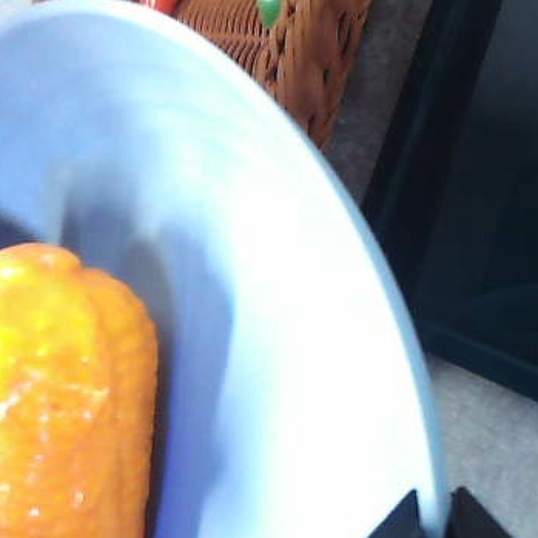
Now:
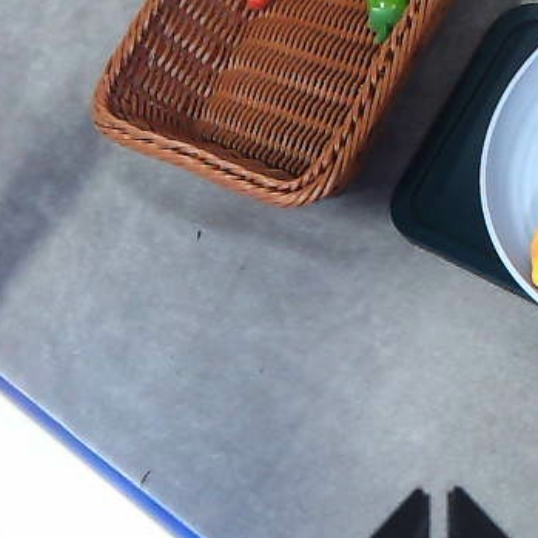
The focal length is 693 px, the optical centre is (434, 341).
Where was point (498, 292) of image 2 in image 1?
[506, 397]
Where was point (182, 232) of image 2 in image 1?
hidden
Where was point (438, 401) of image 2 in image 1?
out of view
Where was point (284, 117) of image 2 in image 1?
hidden
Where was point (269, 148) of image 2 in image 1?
hidden
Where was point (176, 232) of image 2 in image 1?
hidden
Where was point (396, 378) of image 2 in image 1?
out of view
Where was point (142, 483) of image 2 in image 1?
out of view
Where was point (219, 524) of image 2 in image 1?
out of view
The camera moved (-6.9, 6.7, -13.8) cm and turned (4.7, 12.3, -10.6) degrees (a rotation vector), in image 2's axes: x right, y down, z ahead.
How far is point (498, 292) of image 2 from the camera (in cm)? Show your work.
Match in image 1: (506, 397)
Lens distortion: small
Corrected for the turn = (506, 397) rotated by (-4.7, -12.3, 10.6) degrees = (340, 453)
Parallax in y = 453 − 292 = 161 px
Pixels from centre = 453 − 341 = 112 px
Depth = (focal length × move down − pixels from centre × move ahead) ÷ parallax = (693 × 6.7 − 112 × (-13.8)) ÷ 161 = (4643.1 − (-1545.6)) ÷ 161 = 6188.7 ÷ 161 = 38.4 cm
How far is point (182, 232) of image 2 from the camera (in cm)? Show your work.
Match in image 1: hidden, so can't triangulate
Depth by eye ≈ 46.7 cm
